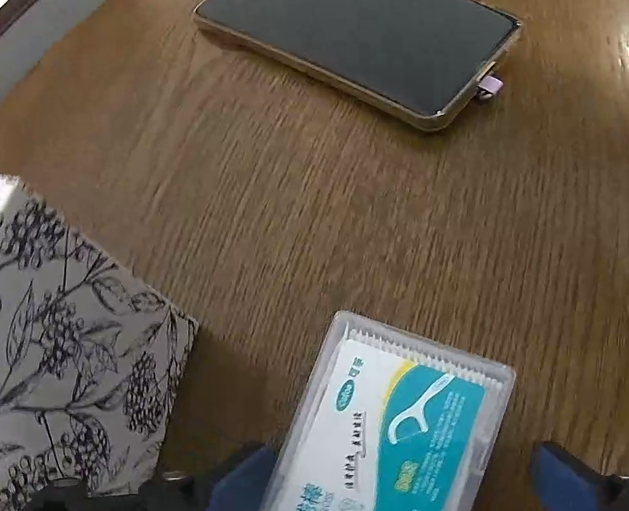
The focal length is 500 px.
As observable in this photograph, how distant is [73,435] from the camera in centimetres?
10.7

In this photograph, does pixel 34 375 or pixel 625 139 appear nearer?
pixel 34 375

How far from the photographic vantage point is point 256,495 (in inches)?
4.65

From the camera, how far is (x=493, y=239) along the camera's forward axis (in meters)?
0.163

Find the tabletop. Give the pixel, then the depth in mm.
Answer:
[321, 217], 178 mm

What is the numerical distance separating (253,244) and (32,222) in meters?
0.096

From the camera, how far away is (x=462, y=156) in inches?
7.00

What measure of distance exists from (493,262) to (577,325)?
35 mm

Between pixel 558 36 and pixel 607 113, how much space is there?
1.90 inches

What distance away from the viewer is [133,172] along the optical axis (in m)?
0.204

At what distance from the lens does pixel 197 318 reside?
0.171 m

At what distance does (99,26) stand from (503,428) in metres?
0.296

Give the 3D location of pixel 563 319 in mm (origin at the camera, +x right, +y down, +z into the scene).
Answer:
(80, 19, 148)

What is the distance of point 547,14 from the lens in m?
0.204

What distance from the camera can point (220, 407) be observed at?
157mm

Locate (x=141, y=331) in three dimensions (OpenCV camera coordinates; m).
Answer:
(-0.048, 0.020, 0.133)

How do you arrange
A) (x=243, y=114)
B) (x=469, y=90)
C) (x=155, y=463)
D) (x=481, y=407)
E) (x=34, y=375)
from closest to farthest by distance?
1. (x=34, y=375)
2. (x=481, y=407)
3. (x=155, y=463)
4. (x=469, y=90)
5. (x=243, y=114)

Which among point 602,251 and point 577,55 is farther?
point 577,55

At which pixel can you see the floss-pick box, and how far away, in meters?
[382, 455], 0.120 meters
